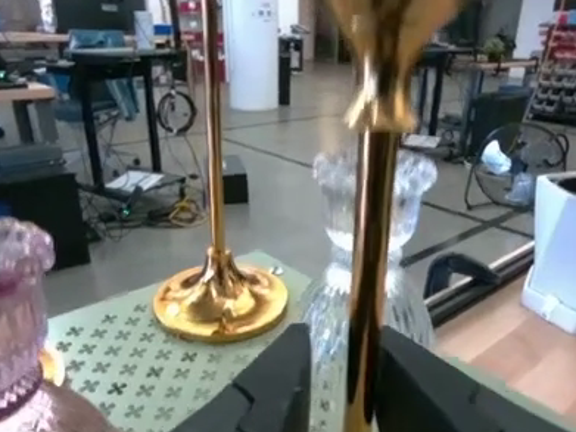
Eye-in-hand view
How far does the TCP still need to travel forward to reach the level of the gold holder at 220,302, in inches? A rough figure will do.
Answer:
about 4in
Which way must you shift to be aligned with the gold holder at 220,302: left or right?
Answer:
left
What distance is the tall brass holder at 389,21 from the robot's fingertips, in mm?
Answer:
about 69mm
